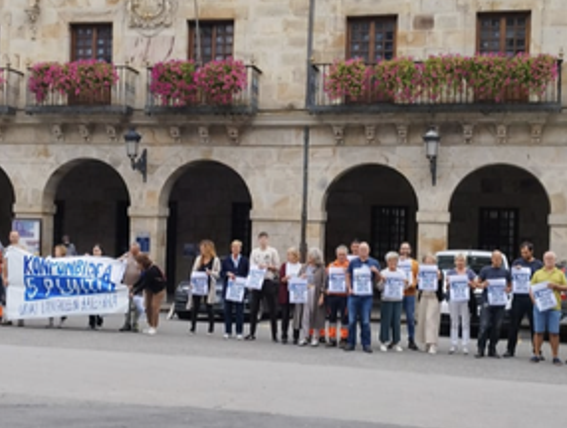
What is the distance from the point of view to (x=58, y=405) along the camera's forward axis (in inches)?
384

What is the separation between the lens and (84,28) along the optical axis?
26850 millimetres

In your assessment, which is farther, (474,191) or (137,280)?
(474,191)

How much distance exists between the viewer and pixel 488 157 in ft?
78.9

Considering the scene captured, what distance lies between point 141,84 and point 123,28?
59.1 inches

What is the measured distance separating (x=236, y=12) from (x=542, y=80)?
24.3ft

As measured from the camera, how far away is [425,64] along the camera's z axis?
78.0 feet

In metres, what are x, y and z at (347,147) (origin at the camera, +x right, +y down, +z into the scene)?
(1.49, -1.54, 24.83)

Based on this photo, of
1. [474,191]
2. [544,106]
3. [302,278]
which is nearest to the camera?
[302,278]

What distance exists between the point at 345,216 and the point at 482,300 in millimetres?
10672

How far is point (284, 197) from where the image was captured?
25187 mm

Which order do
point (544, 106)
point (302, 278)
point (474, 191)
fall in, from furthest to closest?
point (474, 191), point (544, 106), point (302, 278)

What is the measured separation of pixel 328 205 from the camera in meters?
28.2

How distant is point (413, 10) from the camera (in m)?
24.9

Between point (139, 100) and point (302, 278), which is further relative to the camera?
point (139, 100)

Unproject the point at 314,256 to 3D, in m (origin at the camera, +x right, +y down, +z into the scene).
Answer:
(0.52, 0.74, 18.32)

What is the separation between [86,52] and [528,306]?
45.5 feet

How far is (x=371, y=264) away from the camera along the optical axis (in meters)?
17.6

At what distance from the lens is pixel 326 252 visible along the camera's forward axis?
27.8 m

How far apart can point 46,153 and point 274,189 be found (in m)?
5.88

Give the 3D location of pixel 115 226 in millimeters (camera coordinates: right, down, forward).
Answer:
(-4751, 366, 29942)

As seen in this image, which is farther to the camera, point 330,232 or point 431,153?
point 330,232

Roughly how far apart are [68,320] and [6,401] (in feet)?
40.3
